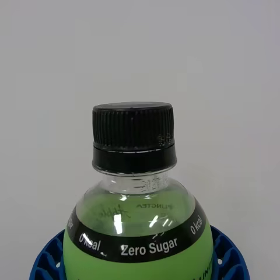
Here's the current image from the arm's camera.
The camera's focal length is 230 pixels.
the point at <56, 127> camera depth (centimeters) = 27
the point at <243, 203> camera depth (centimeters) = 23
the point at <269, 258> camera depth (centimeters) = 23
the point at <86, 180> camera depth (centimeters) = 27
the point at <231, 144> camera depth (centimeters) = 23
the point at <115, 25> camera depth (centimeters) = 24
